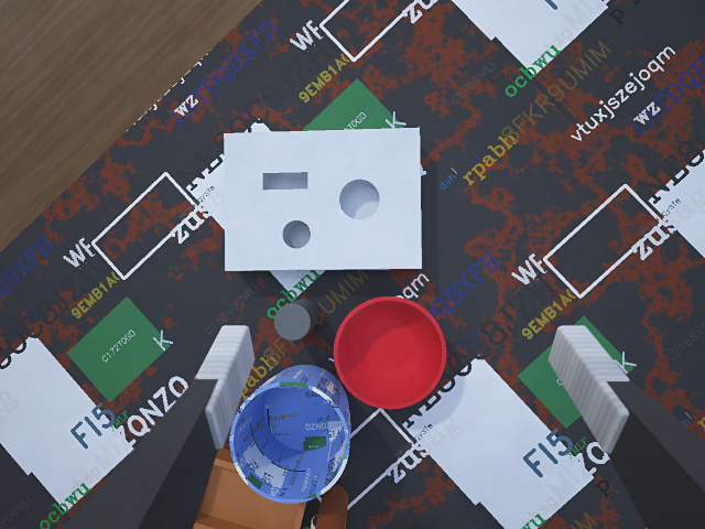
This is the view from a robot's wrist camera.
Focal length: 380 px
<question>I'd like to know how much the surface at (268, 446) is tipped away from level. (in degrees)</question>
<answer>84</answer>
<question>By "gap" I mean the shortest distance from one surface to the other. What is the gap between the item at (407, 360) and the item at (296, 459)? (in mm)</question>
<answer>6</answer>
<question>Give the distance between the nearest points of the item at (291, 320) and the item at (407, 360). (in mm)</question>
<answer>19</answer>
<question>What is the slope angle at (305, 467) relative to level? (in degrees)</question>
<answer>85</answer>
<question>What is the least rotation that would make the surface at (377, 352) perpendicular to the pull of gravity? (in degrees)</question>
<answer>0</answer>
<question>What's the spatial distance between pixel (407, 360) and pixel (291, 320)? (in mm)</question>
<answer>101</answer>
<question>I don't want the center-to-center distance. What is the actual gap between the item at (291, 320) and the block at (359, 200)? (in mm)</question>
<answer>24</answer>
